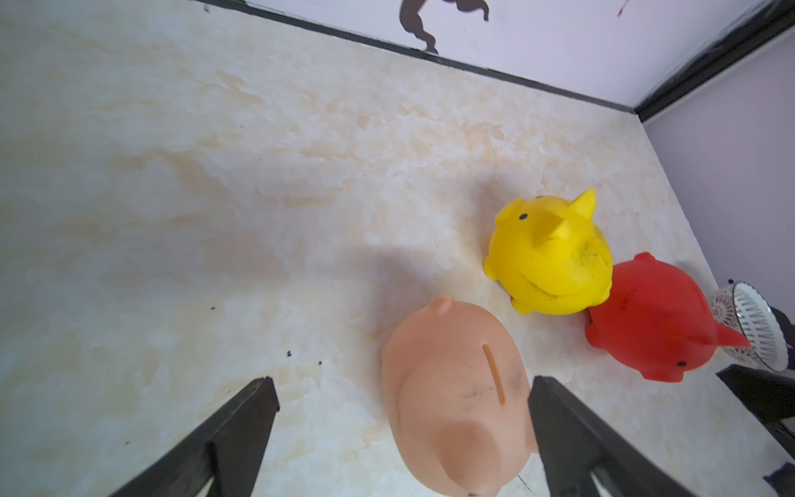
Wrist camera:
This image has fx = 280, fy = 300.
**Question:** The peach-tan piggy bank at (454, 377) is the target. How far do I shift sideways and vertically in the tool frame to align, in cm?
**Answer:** 3.2 centimeters right and 5.5 centimeters down

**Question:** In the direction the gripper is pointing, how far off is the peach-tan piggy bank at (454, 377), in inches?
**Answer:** 2.0 inches

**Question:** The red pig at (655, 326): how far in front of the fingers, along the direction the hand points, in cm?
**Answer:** 14.6 centimeters

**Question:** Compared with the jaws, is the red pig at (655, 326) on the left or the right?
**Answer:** right

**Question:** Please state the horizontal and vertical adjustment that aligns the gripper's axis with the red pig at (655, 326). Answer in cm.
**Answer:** 25.4 centimeters right and 11.0 centimeters down

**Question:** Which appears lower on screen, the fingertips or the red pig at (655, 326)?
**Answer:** the fingertips

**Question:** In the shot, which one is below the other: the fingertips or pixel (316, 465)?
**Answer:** pixel (316, 465)

